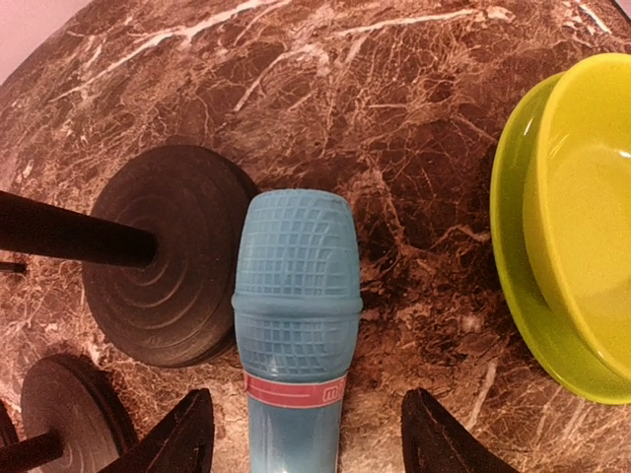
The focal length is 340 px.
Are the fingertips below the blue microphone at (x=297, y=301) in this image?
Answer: Yes
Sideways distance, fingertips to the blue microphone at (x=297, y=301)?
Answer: 3 mm left
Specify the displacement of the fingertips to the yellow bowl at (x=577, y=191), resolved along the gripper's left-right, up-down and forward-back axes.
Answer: 111 mm right, 58 mm up, 43 mm forward
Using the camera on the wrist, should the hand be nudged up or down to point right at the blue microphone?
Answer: Up
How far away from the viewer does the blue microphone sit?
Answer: Approximately 98 mm
